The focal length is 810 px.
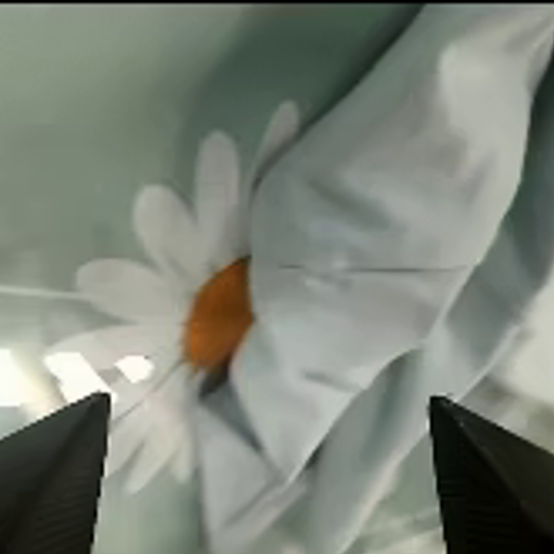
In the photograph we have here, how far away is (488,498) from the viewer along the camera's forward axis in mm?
94

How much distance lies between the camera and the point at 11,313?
180mm

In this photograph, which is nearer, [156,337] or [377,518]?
[156,337]

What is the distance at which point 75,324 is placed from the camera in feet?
0.644

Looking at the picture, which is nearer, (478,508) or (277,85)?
(478,508)

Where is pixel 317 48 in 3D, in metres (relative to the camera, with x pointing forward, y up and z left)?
(0.207, 0.058, -0.010)

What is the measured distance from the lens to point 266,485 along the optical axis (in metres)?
0.305

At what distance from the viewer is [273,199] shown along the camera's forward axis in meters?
0.222

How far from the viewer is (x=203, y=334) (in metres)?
0.231

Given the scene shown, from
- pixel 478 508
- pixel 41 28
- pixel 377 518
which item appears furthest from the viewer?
pixel 377 518

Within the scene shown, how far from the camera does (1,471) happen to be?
0.088m

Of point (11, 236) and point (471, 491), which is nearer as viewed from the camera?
point (471, 491)

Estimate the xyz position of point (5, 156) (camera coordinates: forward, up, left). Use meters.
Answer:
(0.160, 0.024, 0.054)

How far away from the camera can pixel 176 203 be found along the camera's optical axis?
0.203 metres

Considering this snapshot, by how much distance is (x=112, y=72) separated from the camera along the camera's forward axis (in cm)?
17.0

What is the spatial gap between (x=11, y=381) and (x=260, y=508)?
0.151 metres

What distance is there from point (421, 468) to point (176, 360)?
0.233 meters

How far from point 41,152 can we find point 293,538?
0.237 meters

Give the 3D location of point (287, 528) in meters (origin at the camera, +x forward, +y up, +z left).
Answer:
(0.340, -0.107, -0.004)

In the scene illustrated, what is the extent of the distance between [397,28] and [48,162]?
4.27 inches

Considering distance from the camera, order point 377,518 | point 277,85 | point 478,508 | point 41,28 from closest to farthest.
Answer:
point 478,508, point 41,28, point 277,85, point 377,518
